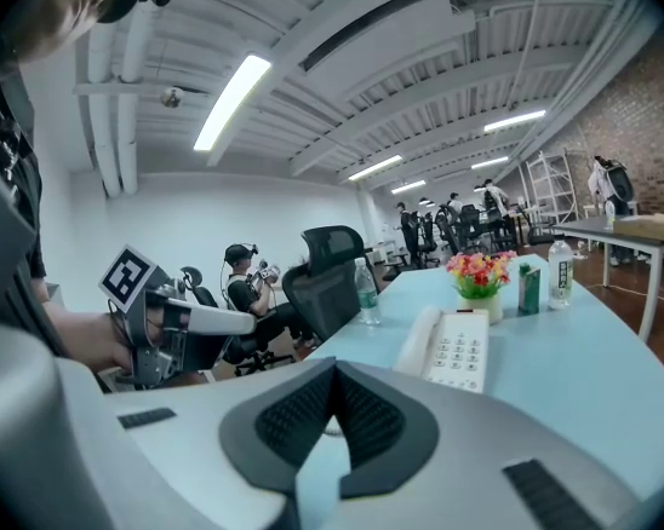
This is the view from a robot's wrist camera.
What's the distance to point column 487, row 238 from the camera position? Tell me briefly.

Approximately 3.41 meters.

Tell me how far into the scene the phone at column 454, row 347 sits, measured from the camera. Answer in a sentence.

The phone at column 454, row 347 sits about 0.29 meters away.

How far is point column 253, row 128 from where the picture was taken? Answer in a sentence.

It's about 2.28 meters away.

